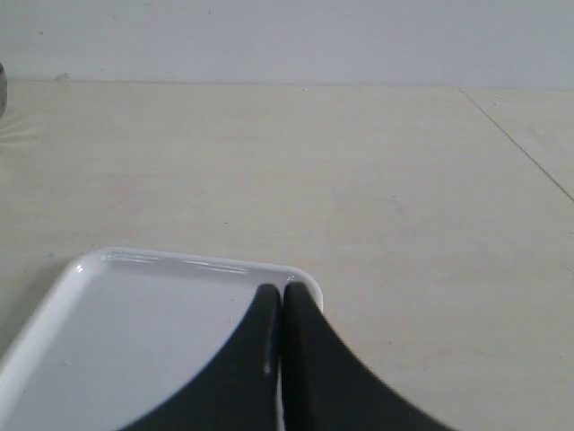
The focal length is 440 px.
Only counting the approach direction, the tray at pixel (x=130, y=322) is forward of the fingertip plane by 16.3 centimeters.
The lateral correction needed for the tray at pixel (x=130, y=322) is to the left.
